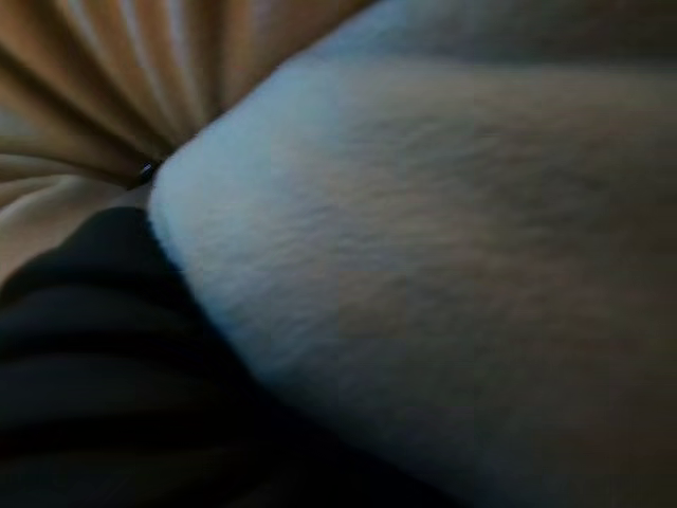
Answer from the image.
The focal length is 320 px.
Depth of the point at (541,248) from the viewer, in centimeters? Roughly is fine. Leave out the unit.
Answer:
6
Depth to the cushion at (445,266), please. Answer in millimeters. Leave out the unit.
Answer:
59
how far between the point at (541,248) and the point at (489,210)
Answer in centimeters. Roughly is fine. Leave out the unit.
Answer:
1
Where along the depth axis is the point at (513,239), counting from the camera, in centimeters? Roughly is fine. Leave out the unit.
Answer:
6
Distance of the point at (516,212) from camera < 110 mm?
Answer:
Yes.
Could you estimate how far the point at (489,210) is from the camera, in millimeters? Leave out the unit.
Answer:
59
